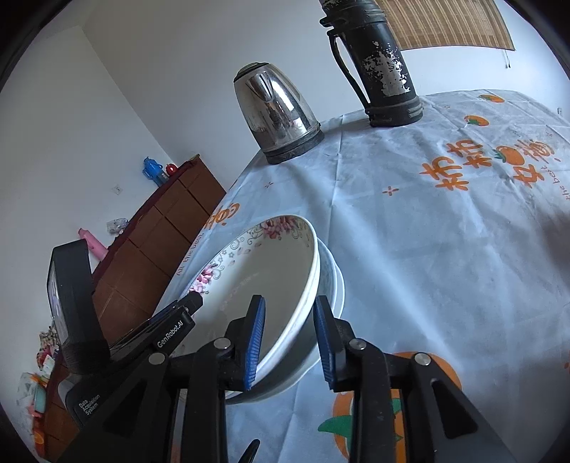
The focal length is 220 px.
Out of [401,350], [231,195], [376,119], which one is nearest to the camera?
[401,350]

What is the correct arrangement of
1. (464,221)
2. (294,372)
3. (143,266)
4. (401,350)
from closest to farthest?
1. (294,372)
2. (401,350)
3. (464,221)
4. (143,266)

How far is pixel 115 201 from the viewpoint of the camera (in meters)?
1.69

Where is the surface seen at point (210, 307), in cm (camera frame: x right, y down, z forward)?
(-8.3, 6.7, 22.2)

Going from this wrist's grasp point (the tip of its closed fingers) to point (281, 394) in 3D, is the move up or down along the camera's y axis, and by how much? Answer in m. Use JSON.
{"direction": "down", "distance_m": 0.081}

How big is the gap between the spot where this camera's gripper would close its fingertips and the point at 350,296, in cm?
7.2

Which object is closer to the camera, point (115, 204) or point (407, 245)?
point (407, 245)

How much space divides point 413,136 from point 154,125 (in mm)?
2677

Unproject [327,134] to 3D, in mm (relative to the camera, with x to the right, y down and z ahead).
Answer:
(101, -274, 486)

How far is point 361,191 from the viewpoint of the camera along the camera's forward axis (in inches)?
10.57

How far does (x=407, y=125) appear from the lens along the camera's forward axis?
13.20 inches

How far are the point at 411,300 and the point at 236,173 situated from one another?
91.84 inches

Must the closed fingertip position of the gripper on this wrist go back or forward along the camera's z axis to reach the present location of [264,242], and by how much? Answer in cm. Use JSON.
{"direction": "forward", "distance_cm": 9.2}

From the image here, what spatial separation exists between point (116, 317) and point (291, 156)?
1730 mm

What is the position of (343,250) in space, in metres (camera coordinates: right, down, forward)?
(0.057, 0.006, 0.216)

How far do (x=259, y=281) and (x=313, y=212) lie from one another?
12.5cm

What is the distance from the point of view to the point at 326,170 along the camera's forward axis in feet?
1.16

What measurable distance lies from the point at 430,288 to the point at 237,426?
196 millimetres

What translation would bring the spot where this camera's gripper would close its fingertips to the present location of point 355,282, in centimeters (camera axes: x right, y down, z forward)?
(5.9, -0.4, 5.6)

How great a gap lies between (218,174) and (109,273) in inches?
61.97

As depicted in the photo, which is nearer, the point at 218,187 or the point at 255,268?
the point at 255,268

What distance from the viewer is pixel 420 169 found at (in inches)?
9.42

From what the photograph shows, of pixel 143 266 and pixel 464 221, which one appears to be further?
pixel 143 266

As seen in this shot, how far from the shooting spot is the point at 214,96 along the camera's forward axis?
5.151 ft

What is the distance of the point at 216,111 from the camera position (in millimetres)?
1696

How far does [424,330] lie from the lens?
12.6 cm

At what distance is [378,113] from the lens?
1.208 ft
